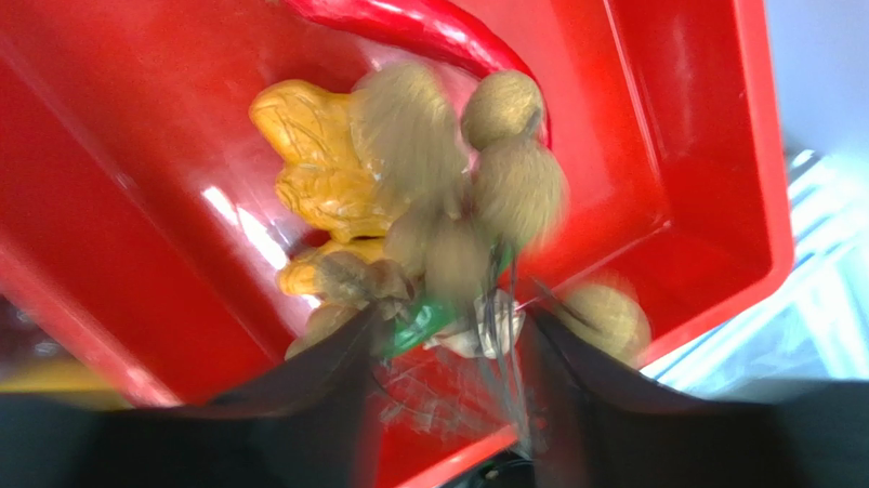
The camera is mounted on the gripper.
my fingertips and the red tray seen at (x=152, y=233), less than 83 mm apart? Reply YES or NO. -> NO
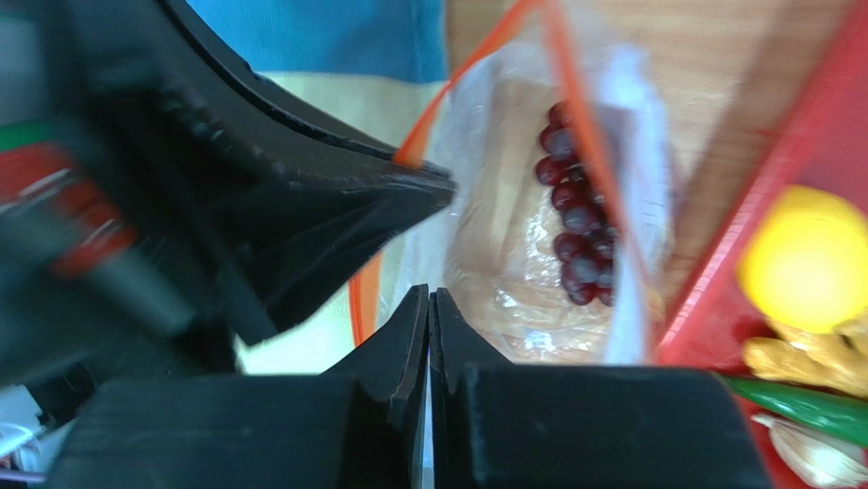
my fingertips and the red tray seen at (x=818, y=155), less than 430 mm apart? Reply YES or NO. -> YES
